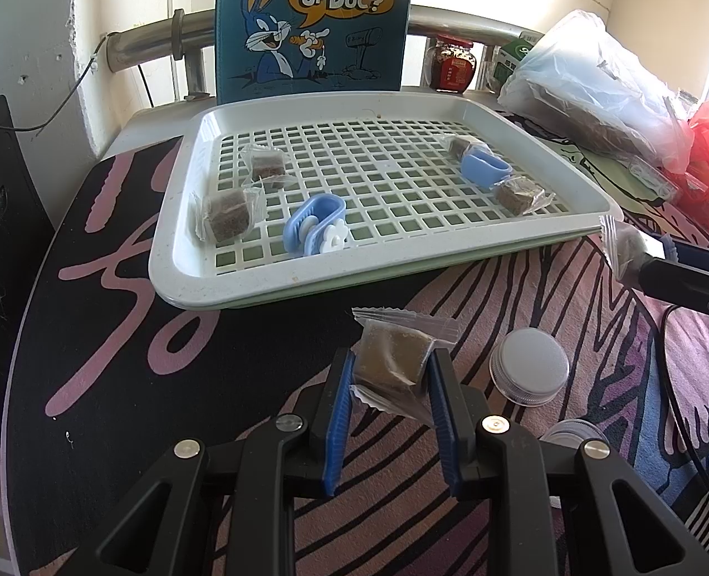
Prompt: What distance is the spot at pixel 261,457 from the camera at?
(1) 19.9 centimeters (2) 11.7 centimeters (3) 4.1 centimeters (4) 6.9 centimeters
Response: (4) 6.9 centimeters

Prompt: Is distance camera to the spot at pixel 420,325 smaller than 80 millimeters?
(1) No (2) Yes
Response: (1) No

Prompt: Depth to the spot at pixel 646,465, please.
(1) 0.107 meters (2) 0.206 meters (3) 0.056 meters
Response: (1) 0.107 meters

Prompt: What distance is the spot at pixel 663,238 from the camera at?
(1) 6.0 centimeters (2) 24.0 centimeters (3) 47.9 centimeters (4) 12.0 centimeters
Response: (4) 12.0 centimeters

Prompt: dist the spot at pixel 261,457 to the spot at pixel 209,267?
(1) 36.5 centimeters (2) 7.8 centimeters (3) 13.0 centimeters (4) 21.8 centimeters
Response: (3) 13.0 centimeters

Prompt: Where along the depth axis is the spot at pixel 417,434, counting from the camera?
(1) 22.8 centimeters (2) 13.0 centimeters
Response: (2) 13.0 centimeters

